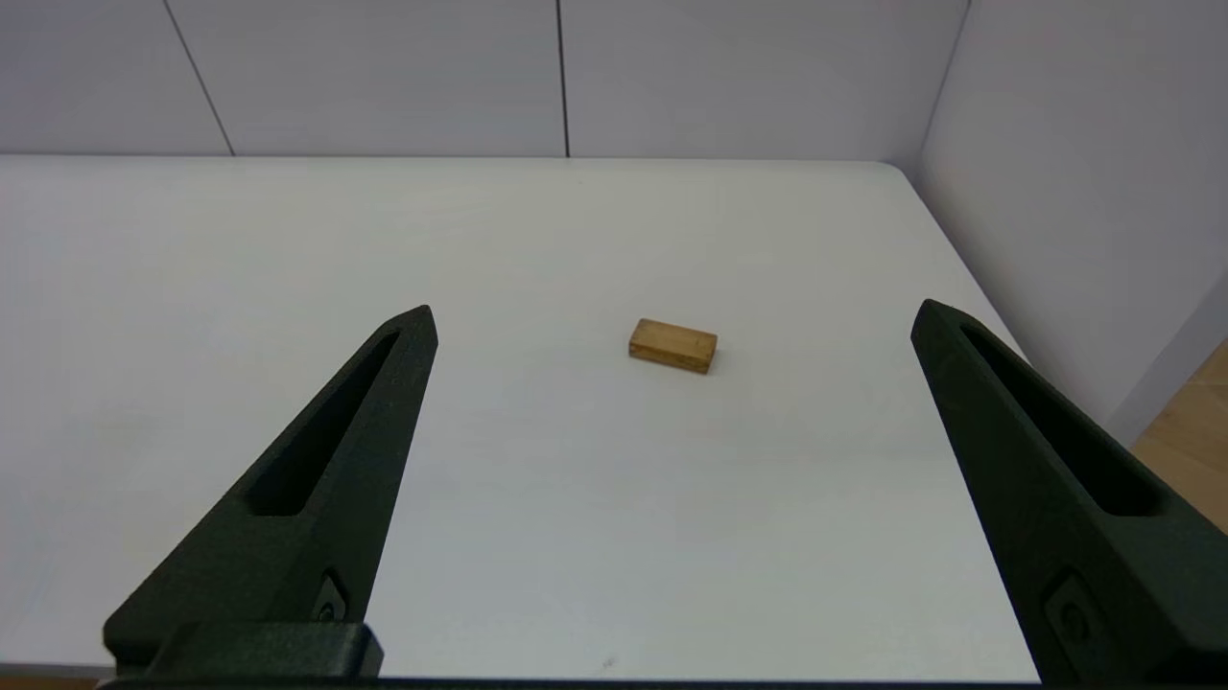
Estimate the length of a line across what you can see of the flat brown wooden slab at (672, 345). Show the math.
True size: about 6.0 cm
Endpoints: (631, 336), (714, 355)
Size in the image = sqrt((714 - 631)^2 + (355 - 336)^2) = 85 px
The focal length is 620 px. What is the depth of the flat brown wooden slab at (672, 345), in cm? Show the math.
Distance from the camera = focal length * true size / size in the image = 620 * 6.0 / 85 = 43.8 cm
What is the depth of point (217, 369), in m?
0.439
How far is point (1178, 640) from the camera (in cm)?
6.3
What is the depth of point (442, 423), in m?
0.395
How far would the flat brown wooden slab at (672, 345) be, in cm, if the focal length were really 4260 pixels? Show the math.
Distance from the camera = focal length * true size / size in the image = 4260 * 6.0 / 85 = 300.7 cm
